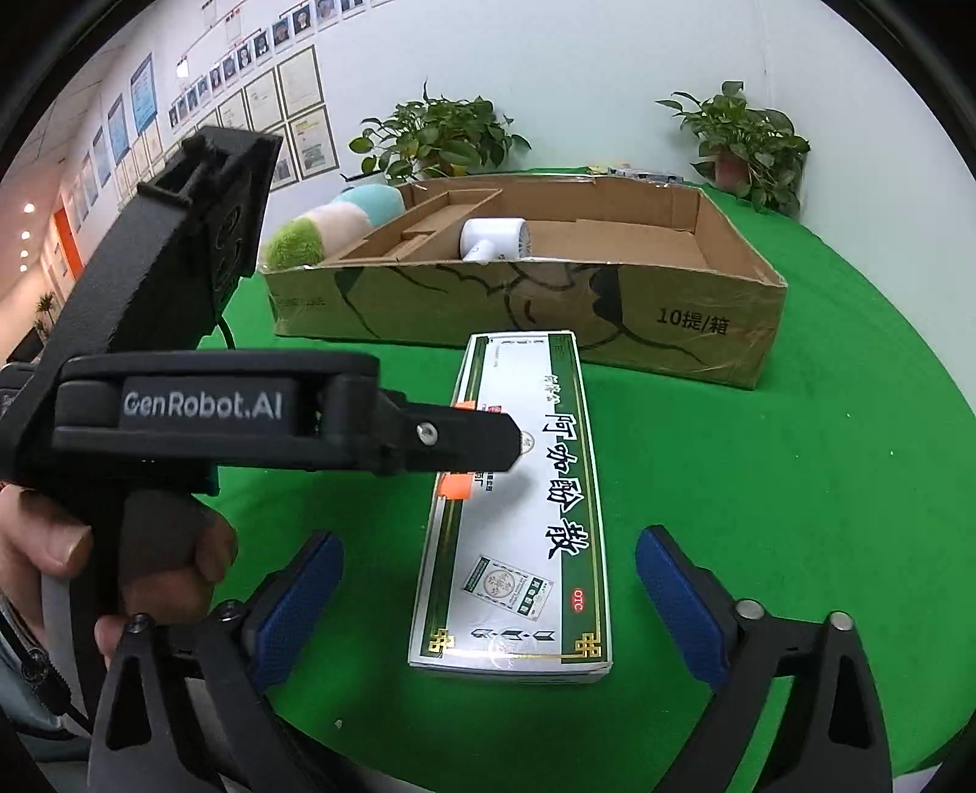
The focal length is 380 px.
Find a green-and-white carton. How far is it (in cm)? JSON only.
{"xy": [513, 571], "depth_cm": 12.3}
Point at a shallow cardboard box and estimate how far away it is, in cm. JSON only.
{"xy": [662, 287], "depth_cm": 19.8}
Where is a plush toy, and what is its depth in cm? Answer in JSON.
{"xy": [320, 232], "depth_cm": 27.8}
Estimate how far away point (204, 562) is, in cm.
9.3
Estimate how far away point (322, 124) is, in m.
1.105
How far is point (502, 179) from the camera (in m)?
0.475
